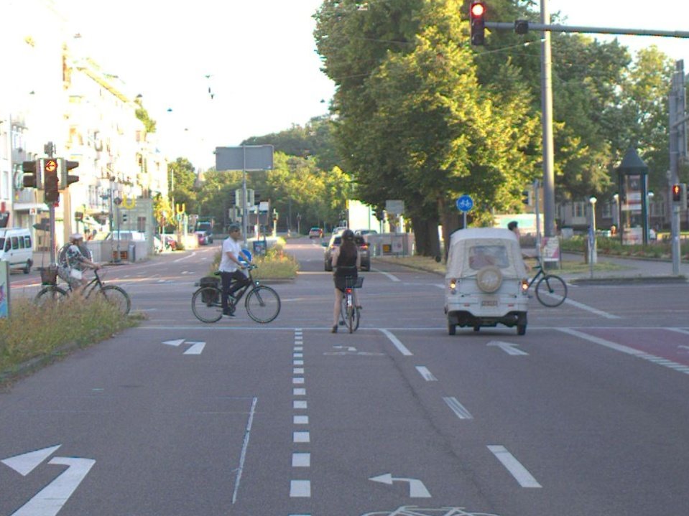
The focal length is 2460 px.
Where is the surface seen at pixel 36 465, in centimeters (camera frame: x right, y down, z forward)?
(-207, 138, 1644)

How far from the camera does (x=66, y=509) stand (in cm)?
1391

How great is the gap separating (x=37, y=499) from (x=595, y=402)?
9.88m

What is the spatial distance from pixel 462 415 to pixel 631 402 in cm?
235

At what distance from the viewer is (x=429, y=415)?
21586mm

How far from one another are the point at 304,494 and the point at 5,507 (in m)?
1.89

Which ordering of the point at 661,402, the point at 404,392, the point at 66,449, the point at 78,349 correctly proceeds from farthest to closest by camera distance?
the point at 78,349 > the point at 404,392 > the point at 661,402 > the point at 66,449

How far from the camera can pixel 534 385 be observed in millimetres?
25939

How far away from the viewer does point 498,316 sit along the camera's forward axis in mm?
40677

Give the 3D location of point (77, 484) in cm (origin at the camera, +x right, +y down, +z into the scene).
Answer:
(-166, 140, 1530)

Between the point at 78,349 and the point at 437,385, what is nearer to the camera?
the point at 437,385

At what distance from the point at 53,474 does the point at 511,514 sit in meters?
3.49

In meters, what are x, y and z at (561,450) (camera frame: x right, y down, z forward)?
(1.58, 1.39, 18.02)

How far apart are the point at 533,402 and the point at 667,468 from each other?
21.5ft

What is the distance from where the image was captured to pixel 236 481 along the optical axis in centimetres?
1563

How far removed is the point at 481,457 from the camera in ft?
56.9

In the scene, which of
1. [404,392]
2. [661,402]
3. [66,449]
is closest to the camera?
[66,449]

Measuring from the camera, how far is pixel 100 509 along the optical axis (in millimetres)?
13863

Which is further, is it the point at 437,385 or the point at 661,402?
the point at 437,385

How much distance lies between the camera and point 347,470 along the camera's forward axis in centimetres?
1634

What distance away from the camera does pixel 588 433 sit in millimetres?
19607

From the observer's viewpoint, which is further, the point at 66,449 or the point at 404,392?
the point at 404,392

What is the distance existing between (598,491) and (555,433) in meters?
4.44
